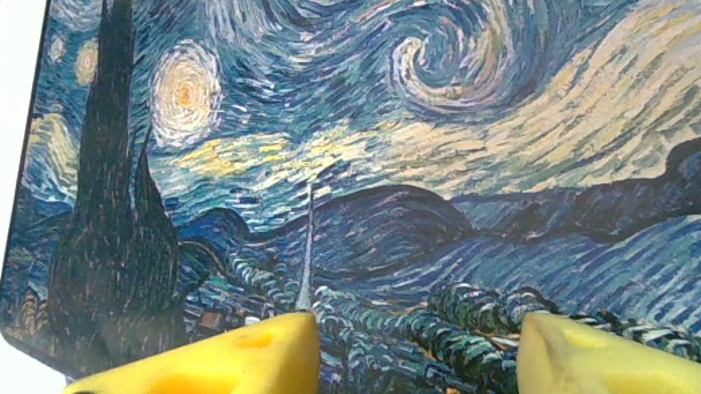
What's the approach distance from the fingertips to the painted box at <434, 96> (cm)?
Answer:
~3.2 cm
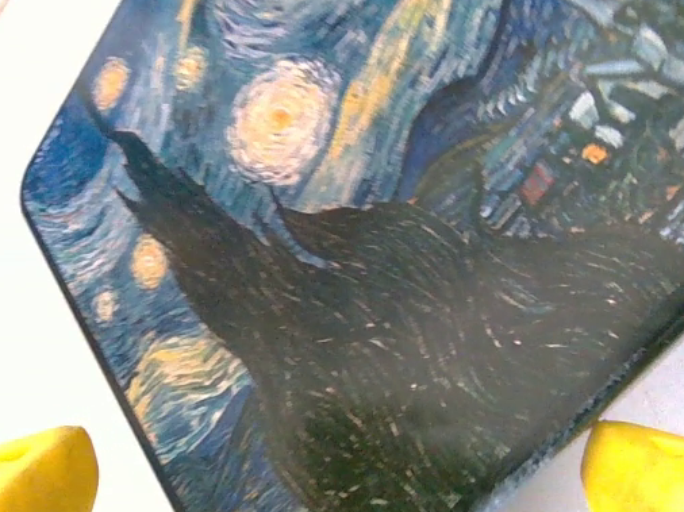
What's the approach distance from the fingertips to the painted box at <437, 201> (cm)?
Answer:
~2.8 cm
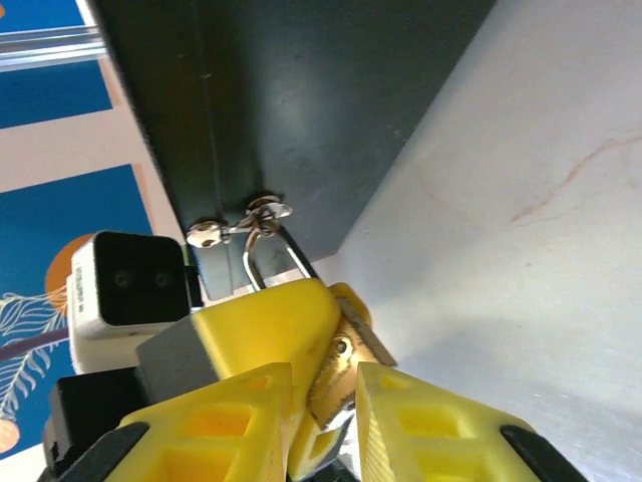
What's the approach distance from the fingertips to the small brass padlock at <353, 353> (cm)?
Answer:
~1.2 cm
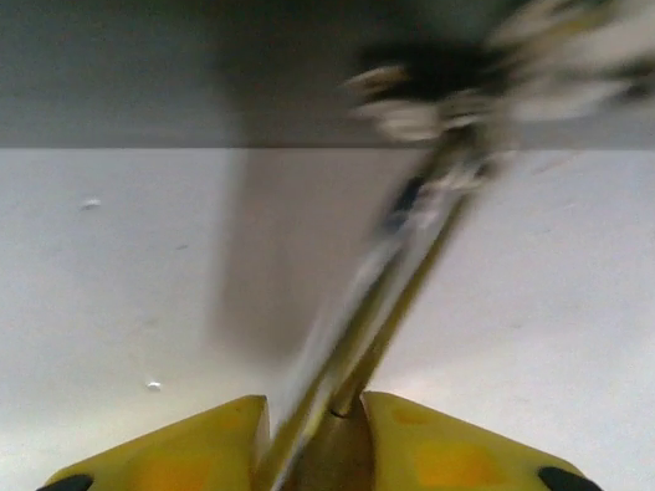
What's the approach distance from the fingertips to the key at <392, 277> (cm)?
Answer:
~2.5 cm
